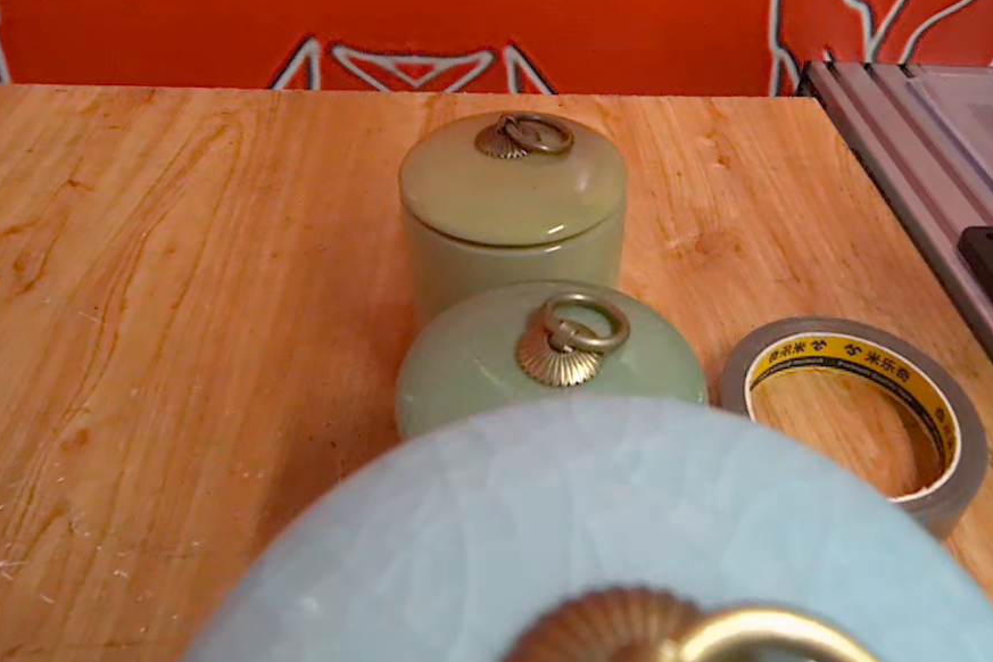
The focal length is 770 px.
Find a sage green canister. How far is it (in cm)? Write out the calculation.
Position in the image: (507, 182)
Edges: (404, 229), (626, 184)
Apparent size = sqrt((626 - 404)**2 + (229 - 184)**2) = 227 px
True size ~ 7.6 cm
Distance = focal length * true size / apparent size = 770 * 7.6 / 227 = 25.8 cm
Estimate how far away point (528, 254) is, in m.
0.244
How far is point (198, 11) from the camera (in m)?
0.518
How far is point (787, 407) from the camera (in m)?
0.313
